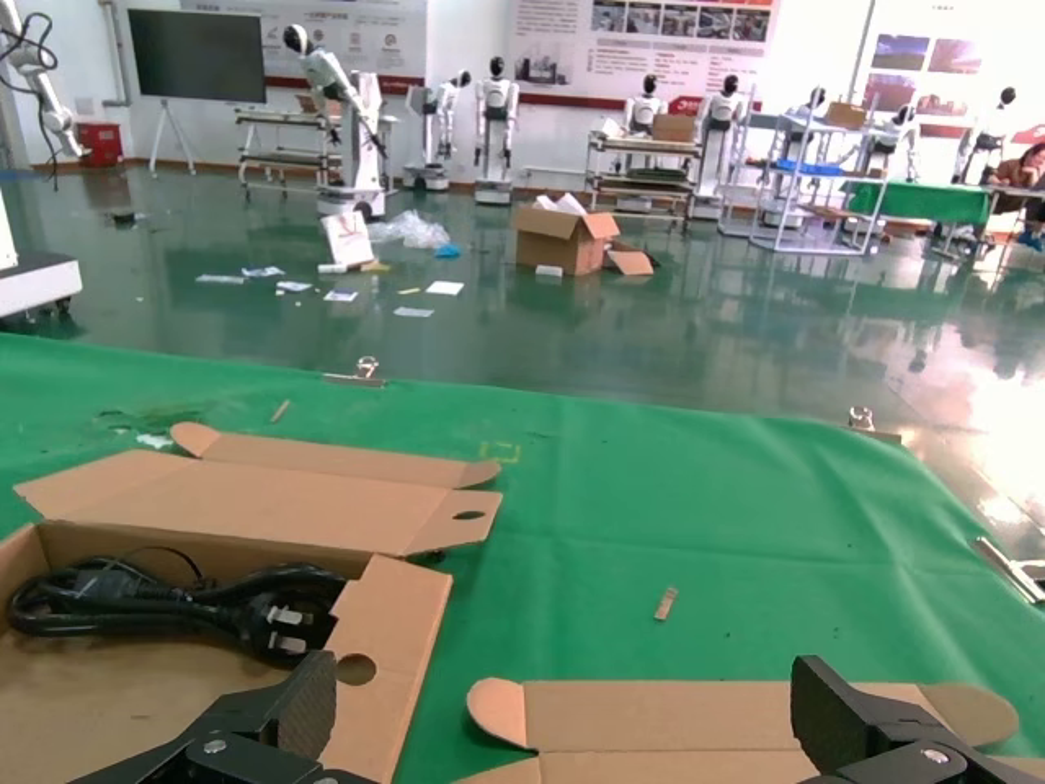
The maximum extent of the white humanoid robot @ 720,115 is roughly 981 mm.
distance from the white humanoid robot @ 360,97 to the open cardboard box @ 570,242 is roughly 2171 mm
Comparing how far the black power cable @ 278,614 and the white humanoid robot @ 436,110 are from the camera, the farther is the white humanoid robot.
